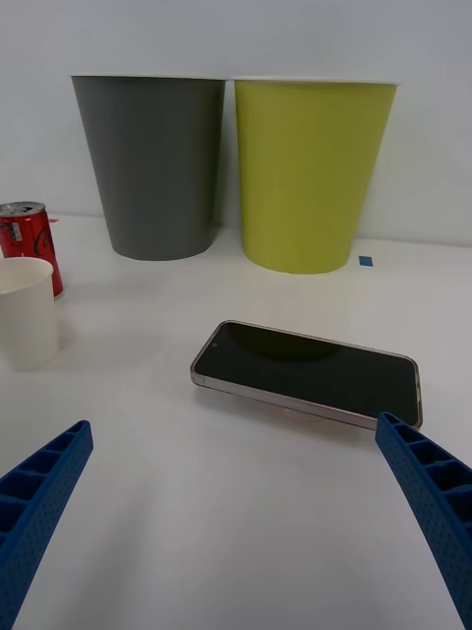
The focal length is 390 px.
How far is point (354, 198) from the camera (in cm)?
48.5
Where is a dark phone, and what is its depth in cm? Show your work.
Location: (306, 371)
Edges: (199, 352), (421, 400)
Size in pixels = sqrt((421 - 199)^2 + (400 - 352)^2) = 227 px
Actual size: about 16.4 cm
Depth = focal length * actual size / size in pixels = 390 * 16.4 / 227 = 28.2 cm
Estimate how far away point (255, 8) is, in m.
0.520
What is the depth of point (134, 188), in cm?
49.6
